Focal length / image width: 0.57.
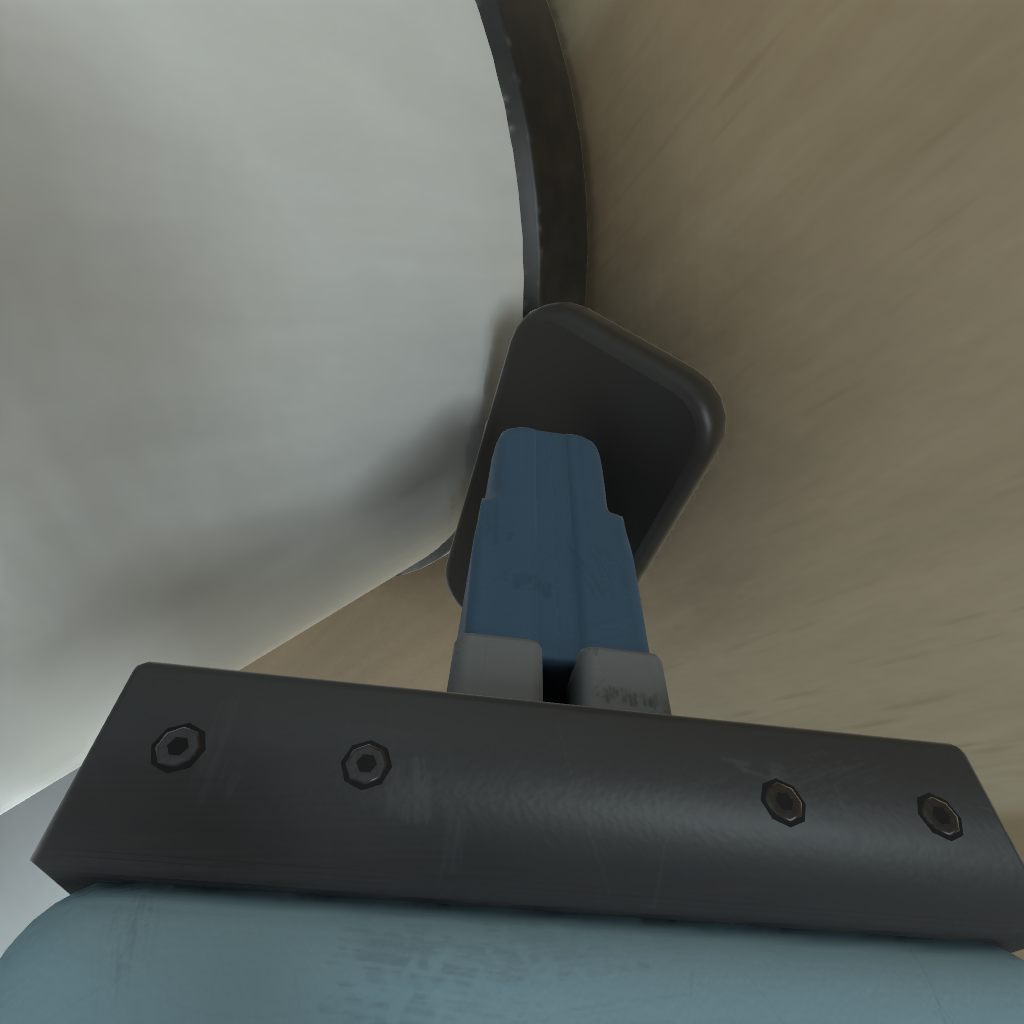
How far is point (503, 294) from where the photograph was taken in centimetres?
13.8

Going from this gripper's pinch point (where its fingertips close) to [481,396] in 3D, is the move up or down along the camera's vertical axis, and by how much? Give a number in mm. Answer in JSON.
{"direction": "up", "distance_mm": 25}

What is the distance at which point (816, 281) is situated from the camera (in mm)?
129

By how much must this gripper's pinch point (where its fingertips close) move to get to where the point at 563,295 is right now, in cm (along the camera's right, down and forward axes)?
(0.8, -5.2, 2.1)

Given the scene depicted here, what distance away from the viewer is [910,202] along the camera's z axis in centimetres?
11.5

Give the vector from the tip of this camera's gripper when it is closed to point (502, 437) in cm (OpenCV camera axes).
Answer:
(-0.6, -1.2, -1.6)

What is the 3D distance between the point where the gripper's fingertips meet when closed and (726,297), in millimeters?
67

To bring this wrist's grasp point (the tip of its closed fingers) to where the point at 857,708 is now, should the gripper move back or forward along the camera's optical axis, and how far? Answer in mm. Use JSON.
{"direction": "forward", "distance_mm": 29}

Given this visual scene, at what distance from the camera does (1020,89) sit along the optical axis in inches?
3.97

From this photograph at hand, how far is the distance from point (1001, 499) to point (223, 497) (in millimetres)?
150

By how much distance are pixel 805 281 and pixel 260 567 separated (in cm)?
12.8

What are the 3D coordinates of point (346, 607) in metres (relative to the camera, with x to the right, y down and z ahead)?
(-0.086, 0.049, 0.313)

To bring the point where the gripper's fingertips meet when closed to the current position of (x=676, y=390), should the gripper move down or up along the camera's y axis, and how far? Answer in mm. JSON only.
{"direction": "up", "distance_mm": 20}

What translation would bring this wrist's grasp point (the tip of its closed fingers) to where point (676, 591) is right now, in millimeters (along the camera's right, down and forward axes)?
(45, 26, 51)

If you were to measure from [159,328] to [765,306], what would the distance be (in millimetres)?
121

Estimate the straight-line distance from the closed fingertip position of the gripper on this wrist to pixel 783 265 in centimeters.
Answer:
7.5

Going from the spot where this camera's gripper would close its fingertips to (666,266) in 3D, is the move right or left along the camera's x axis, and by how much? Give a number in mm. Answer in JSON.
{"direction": "right", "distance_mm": 33}

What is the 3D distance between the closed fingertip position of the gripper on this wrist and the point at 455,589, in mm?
55

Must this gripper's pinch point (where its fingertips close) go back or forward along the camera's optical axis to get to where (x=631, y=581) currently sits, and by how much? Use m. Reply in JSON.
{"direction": "back", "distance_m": 0.039}

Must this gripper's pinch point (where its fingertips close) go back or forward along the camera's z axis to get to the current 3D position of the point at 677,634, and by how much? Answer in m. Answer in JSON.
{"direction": "forward", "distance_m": 0.057}
